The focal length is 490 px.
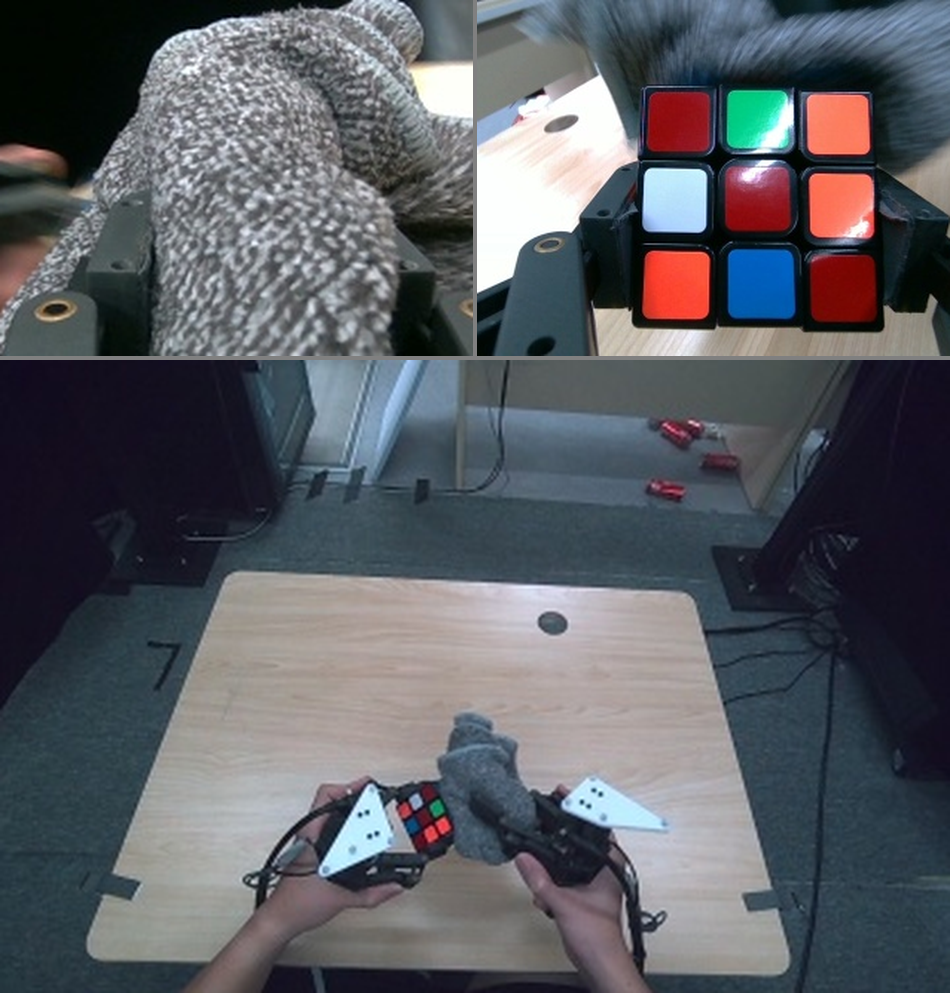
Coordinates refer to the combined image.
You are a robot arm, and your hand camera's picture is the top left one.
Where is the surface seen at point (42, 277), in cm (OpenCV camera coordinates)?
(-4.5, 2.3, 10.9)

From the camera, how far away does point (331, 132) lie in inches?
3.71

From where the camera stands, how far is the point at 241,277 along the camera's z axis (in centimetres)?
6.6

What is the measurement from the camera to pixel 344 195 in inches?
2.93

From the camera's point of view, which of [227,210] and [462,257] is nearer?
[227,210]

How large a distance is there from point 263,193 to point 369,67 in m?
0.043

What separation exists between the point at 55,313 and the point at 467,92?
49.9 centimetres

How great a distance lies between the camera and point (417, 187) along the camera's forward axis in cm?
11.9

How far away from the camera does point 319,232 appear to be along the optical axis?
68 mm

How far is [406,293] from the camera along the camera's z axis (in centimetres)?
7.5

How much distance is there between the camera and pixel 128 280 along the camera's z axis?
7.1 cm

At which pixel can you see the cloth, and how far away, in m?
(286,223), 0.070 m

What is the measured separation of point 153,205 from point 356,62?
5.0cm

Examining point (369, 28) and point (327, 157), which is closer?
point (327, 157)

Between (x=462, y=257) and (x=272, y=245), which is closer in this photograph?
(x=272, y=245)

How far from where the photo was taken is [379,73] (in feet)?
0.332

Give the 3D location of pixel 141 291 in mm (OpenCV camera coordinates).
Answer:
(-14, 17, 72)
